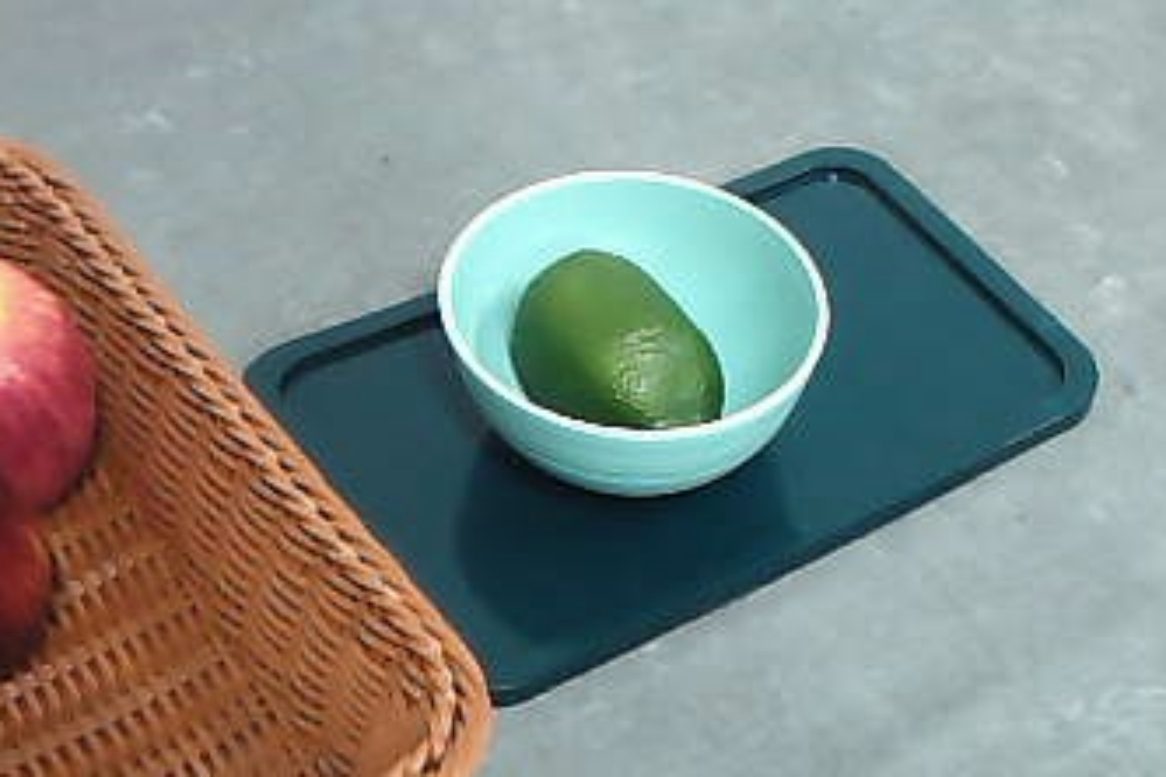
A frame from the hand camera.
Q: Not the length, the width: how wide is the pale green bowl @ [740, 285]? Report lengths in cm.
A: ~12.1 cm.
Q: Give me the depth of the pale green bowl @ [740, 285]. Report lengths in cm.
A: ~52.8 cm.
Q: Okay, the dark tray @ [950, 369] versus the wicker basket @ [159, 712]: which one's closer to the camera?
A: The wicker basket.
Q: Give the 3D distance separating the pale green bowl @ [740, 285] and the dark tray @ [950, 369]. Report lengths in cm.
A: ~8.8 cm.
